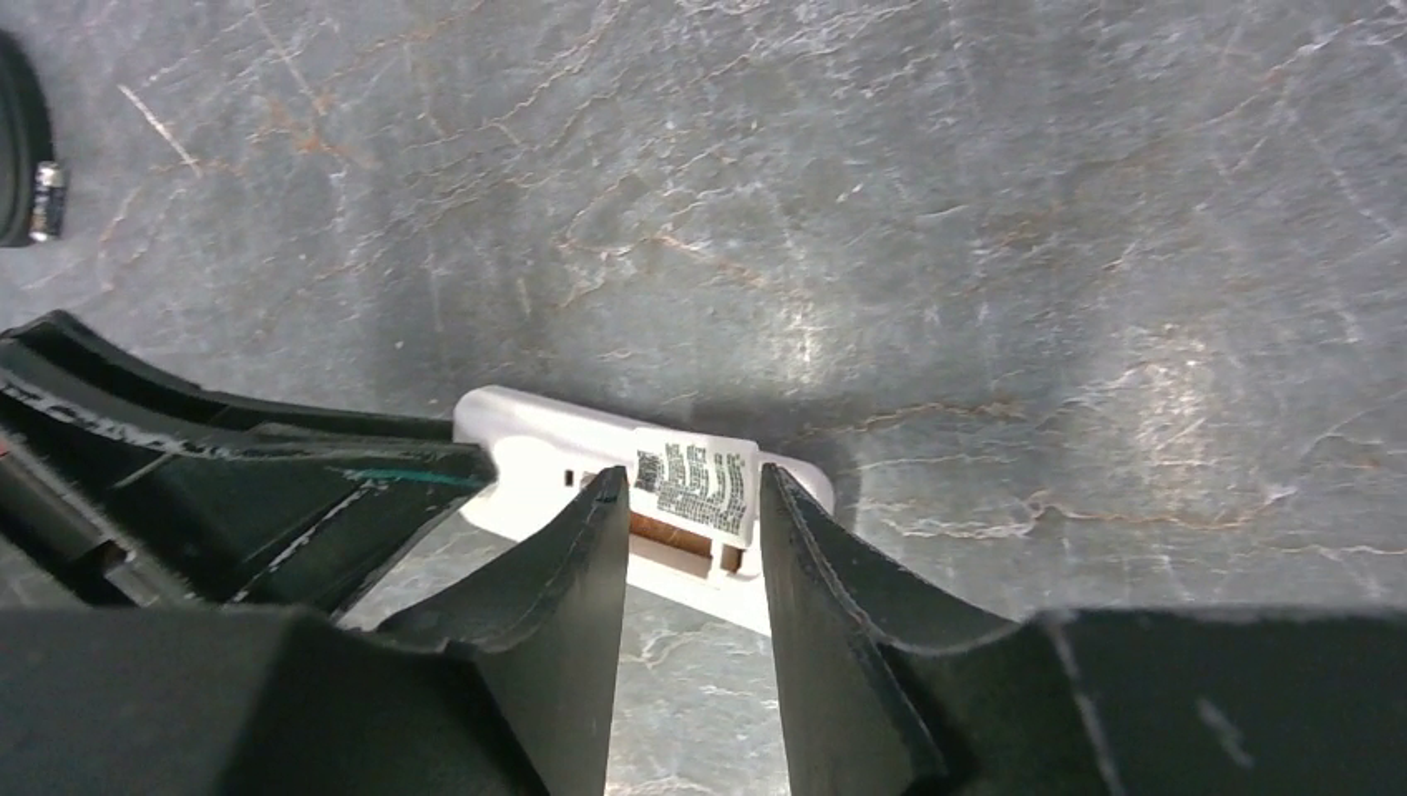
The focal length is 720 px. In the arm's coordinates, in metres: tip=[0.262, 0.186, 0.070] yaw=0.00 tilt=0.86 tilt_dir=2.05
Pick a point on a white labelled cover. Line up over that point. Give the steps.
White labelled cover: pixel (692, 485)
Spot straight below the gripper: (796, 433)
Gap right in the picture ≈ -0.015 m
Gap up in the picture ≈ -0.009 m
Picture right, in the arm's axes = (cos(yaw), sin(yaw)) = (cos(0.00), sin(0.00)) = (1.000, 0.000)
Picture up, in the arm's axes = (-sin(yaw), cos(yaw)) = (0.000, 1.000)
Move = gap right * picture right + gap up * picture up = -0.015 * (1.000, 0.000) + (-0.009) * (0.000, 1.000) = (-0.015, -0.009) m
Target = tip + move = (0.262, 0.186) + (-0.015, -0.009) = (0.247, 0.177) m
Length of the move = sqrt((-0.015)^2 + (-0.009)^2) = 0.017 m
Lined up before moving (within 0.02 m)? 0.017 < 0.02, so yes
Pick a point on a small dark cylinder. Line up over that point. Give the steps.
Small dark cylinder: pixel (47, 199)
Spot straight below the gripper: (796, 433)
Gap right in the picture ≈ -0.408 m
Gap up in the picture ≈ 0.088 m
Picture right, in the arm's axes = (cos(yaw), sin(yaw)) = (cos(0.00), sin(0.00)) = (1.000, 0.000)
Picture up, in the arm's axes = (-sin(yaw), cos(yaw)) = (0.000, 1.000)
Move = gap right * picture right + gap up * picture up = -0.408 * (1.000, 0.000) + 0.088 * (0.000, 1.000) = (-0.408, 0.088) m
Target = tip + move = (0.262, 0.186) + (-0.408, 0.088) = (-0.146, 0.274) m
Length of the move = sqrt((-0.408)^2 + 0.088^2) = 0.417 m
Lined up before moving (within 0.02 m)? 0.417 >= 0.02, so no
